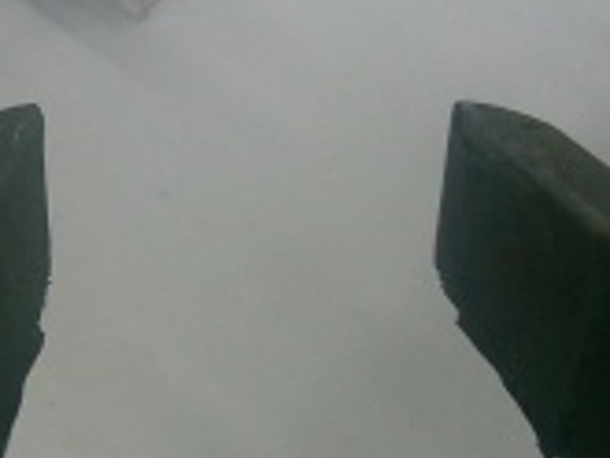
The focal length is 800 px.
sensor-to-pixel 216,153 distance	22.6 cm
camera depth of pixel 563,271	8.5 cm
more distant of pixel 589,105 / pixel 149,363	pixel 589,105
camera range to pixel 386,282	20.8 cm
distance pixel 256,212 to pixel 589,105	10.1 cm
